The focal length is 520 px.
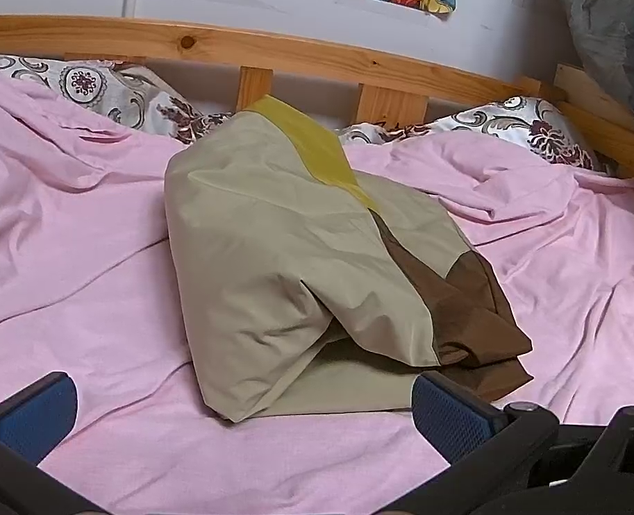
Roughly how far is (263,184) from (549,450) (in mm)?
368

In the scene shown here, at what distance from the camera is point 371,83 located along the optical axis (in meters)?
0.798

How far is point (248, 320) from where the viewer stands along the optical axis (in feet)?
1.035

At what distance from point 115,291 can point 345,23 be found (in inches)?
24.39

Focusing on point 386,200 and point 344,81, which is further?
point 344,81

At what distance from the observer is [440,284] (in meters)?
0.439

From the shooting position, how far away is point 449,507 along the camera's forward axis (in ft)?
0.211

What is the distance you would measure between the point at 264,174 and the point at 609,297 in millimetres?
399

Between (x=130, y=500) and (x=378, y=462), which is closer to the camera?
(x=130, y=500)

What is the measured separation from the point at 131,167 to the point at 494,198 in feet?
1.481

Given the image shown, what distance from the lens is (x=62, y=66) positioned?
0.597 meters

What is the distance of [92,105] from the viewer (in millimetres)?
602

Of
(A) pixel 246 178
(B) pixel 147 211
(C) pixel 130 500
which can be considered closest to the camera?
(C) pixel 130 500

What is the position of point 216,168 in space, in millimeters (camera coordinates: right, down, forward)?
(-86, -77, 439)

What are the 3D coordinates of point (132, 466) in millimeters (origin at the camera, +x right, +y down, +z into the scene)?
(-104, 123, 273)

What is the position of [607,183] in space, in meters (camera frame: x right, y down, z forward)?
(0.423, -0.103, 0.665)

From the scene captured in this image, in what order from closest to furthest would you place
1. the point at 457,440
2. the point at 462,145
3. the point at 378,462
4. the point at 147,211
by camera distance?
the point at 457,440
the point at 378,462
the point at 147,211
the point at 462,145

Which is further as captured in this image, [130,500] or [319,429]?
[319,429]

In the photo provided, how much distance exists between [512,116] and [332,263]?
0.565 metres

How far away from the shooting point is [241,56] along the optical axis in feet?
2.383

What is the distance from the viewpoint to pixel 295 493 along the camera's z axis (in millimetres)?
277

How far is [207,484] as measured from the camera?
0.274 metres

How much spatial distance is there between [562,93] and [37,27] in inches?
35.61
